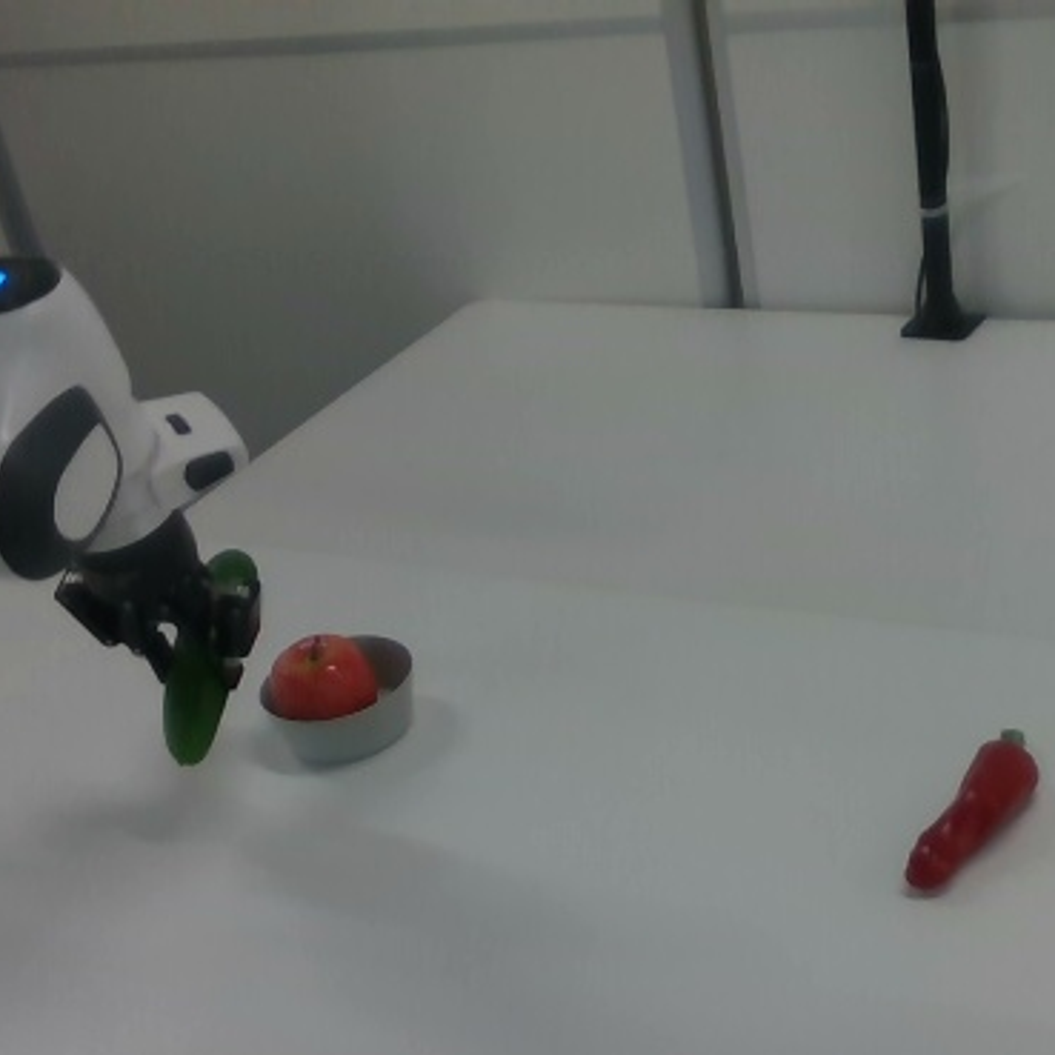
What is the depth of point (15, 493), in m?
0.928
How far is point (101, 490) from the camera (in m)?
0.982
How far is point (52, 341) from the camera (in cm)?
95.9
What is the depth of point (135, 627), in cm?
118.0
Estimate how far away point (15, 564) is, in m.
0.947
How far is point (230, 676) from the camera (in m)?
1.226
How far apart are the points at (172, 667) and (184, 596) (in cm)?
11.1
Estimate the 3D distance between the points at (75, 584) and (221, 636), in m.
0.101
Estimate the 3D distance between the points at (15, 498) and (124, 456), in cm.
11.9
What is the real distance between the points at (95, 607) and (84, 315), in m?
0.268
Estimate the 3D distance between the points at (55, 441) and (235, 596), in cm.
22.5
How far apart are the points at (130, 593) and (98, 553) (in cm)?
3.6
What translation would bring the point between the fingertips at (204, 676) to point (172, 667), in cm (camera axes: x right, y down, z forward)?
-2.3, -0.6, 0.0
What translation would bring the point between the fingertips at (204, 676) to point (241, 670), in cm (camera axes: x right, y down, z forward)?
3.0, -0.4, -1.4
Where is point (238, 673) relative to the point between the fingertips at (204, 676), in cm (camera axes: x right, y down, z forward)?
3.1, -0.2, -2.2
